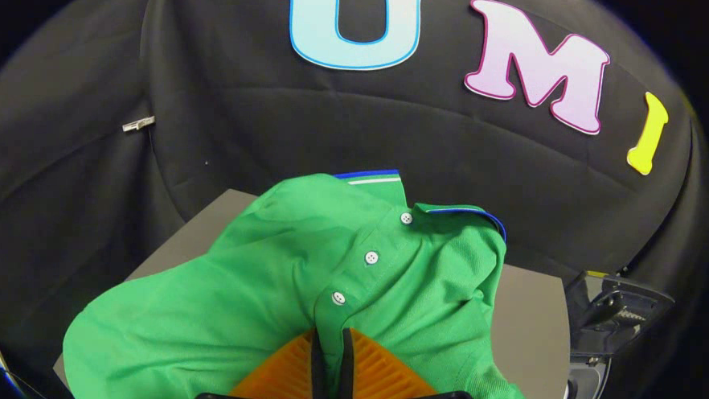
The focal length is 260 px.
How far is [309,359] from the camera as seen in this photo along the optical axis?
0.10 metres

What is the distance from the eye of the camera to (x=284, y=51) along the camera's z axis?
0.53 meters

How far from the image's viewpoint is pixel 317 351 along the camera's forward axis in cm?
10.5

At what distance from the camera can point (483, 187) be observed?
0.64 metres

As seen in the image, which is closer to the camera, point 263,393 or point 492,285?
point 263,393

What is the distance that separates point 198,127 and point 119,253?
0.58 meters

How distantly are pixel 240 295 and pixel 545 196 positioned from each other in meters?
0.75

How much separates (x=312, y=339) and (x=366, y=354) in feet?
0.10

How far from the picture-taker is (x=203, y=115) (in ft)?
2.22

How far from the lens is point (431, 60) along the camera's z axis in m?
0.49

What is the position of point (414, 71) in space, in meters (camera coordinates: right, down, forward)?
(0.137, -0.334, 0.517)

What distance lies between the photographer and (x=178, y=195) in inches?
31.79

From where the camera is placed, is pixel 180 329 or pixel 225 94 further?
pixel 225 94

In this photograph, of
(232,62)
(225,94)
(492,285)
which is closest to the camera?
(492,285)

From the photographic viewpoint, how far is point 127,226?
0.65 meters

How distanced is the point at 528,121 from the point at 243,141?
0.77 metres

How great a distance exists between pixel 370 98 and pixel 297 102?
18.5 cm

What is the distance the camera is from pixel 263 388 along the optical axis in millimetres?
70

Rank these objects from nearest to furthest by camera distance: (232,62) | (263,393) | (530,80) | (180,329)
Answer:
1. (263,393)
2. (180,329)
3. (530,80)
4. (232,62)

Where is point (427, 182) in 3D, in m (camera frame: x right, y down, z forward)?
(0.192, -0.055, 0.677)

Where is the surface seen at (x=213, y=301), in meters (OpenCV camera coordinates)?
(-0.090, 0.073, 0.139)

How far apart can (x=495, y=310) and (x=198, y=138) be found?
89.2cm

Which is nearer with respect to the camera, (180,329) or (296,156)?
(180,329)
